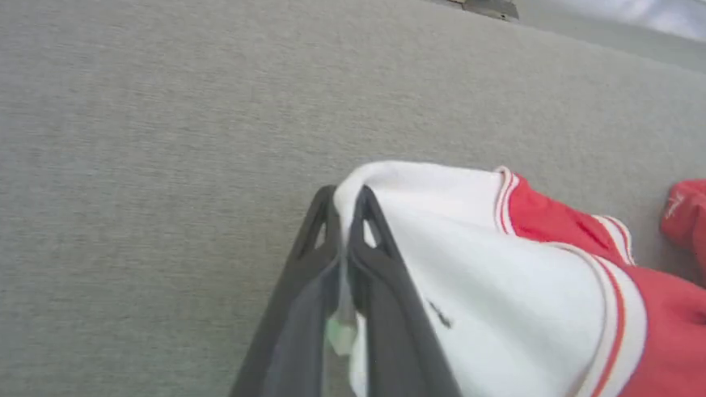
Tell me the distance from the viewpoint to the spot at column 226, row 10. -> 22.4 cm
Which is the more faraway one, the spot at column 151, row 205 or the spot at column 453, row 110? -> the spot at column 453, row 110
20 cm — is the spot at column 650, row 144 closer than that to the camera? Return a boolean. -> false
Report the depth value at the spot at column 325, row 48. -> 23.6 cm
